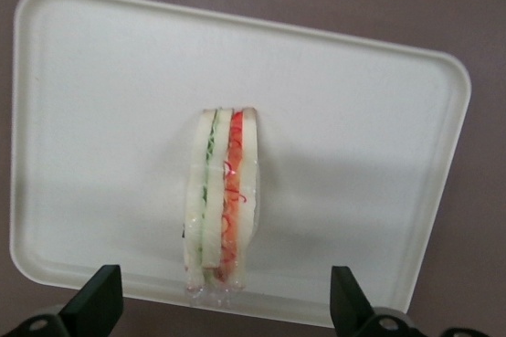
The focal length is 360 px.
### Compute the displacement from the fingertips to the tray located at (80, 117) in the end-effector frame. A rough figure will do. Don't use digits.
Left by fourteen centimetres, then up by six centimetres, then forward by sixteen centimetres.

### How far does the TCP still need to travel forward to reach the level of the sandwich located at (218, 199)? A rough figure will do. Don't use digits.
Ten centimetres.

